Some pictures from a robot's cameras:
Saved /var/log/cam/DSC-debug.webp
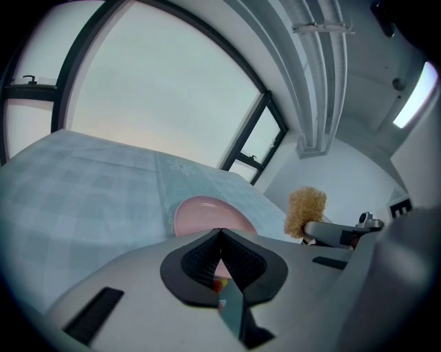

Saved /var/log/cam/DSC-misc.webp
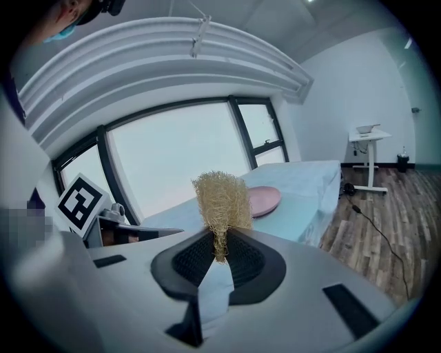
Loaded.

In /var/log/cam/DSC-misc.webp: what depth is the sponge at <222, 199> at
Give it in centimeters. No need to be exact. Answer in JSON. {"answer_cm": 10}
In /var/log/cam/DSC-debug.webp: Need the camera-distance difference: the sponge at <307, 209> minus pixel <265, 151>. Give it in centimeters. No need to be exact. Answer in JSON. {"answer_cm": -149}
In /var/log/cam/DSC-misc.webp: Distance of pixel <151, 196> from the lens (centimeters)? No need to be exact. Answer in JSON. {"answer_cm": 101}
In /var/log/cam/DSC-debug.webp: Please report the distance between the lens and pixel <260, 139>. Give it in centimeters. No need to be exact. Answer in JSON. {"answer_cm": 140}
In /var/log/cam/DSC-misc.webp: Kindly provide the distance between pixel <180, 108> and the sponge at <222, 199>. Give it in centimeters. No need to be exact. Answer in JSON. {"answer_cm": 136}
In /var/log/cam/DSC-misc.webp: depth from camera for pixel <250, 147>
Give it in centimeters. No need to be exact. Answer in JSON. {"answer_cm": 139}
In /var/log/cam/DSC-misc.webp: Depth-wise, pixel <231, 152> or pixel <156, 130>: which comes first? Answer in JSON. {"answer": "pixel <156, 130>"}
